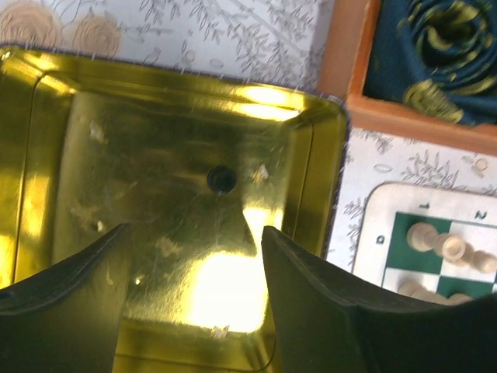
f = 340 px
Q: What's the sideways correction so the jaws line up with the shiny yellow tin at (186, 155)?
A: 8 mm left
Q: Is the cream-white chessmen at (427, 240) on the gripper's right or left side?
A: right
Q: Before grasping the board at (486, 219), should you move the gripper right?
A: yes
Q: what depth is the cream-white chessmen at (427, 240) at
A: around 199 mm
Q: How far in front of the tool tip does the shiny yellow tin at (186, 155) sit along the gripper's axis, ignoring sideways offset?
A: around 64 mm
Q: How much reach is still needed along the approach axis to get level with the board at (486, 219)?
A: around 41 mm
